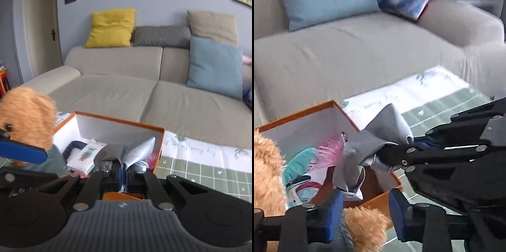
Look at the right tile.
<question>I need to know: is the spot at pixel (273,83) over 30 cm from the camera?</question>
<answer>Yes</answer>
<question>Tell me how far into the scene the grey cloth at (378,140) sits, measured from the camera.</question>
<answer>Roughly 21.1 cm</answer>
<question>What's the camera's distance to the open orange box at (304,117)?</question>
<answer>Roughly 41.9 cm</answer>
<question>Estimate the distance from the camera to the spot at pixel (351,25).</question>
<answer>Roughly 96.1 cm</answer>
<question>The spot at pixel (264,181) — depth?</question>
<answer>Roughly 13.5 cm</answer>
